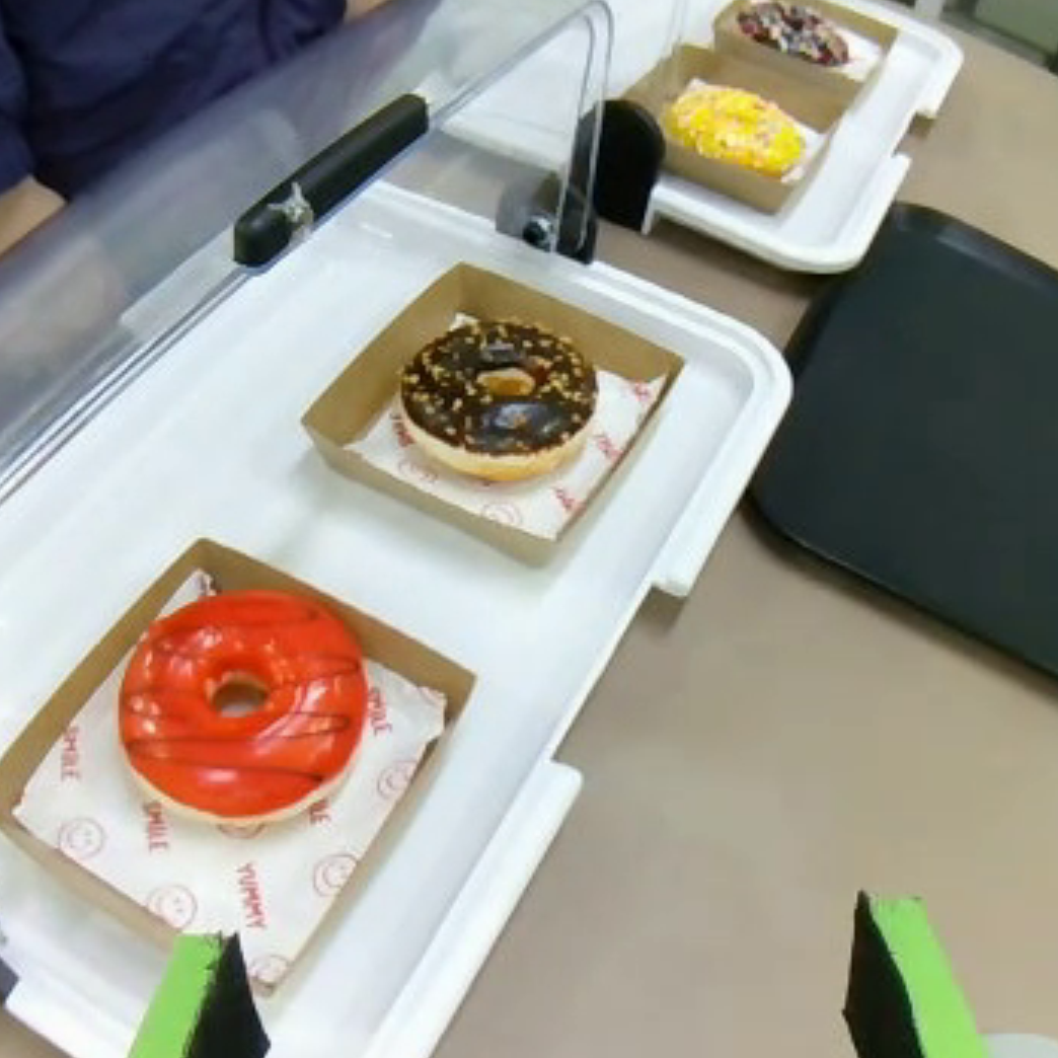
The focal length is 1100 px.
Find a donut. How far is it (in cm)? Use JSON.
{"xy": [241, 694], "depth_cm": 40.0}
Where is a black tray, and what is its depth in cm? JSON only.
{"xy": [986, 451], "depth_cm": 56.4}
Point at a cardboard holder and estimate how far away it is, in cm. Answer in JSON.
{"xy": [466, 290], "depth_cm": 54.9}
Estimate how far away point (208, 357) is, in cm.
52.9
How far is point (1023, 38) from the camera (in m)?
2.27
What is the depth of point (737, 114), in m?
0.67
